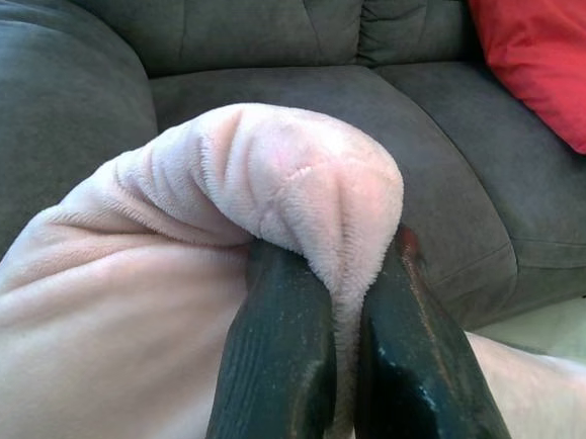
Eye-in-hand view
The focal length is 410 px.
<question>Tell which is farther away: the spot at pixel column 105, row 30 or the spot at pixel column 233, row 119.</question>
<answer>the spot at pixel column 105, row 30</answer>
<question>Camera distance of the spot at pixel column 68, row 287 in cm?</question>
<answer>approximately 10.3 centimeters</answer>
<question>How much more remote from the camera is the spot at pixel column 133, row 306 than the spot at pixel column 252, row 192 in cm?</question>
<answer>approximately 2.7 centimeters</answer>
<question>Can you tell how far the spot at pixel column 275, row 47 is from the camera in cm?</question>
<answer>approximately 75.7 centimeters</answer>
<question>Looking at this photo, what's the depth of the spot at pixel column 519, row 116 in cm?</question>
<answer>approximately 73.7 centimeters</answer>
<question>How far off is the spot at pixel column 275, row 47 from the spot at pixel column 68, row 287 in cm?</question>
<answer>approximately 73.8 centimeters</answer>
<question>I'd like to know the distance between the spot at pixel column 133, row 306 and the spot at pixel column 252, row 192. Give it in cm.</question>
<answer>approximately 5.0 centimeters</answer>
